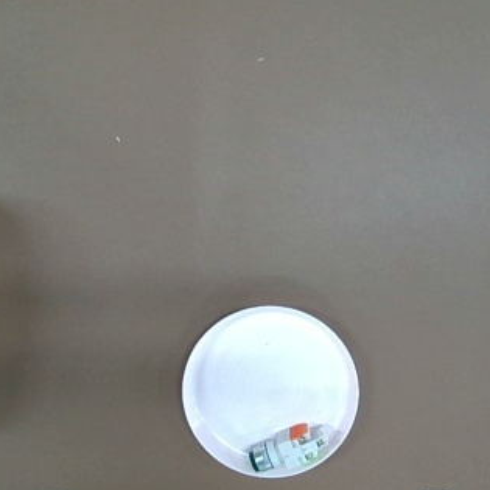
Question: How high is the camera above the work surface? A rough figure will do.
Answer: About 633 millimeters

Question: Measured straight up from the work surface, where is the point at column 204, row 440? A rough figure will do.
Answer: About 16 millimeters

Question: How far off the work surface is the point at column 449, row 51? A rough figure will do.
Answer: About 0 millimeters

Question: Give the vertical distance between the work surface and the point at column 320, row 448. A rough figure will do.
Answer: About 25 millimeters

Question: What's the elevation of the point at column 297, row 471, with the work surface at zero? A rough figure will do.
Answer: About 26 millimeters

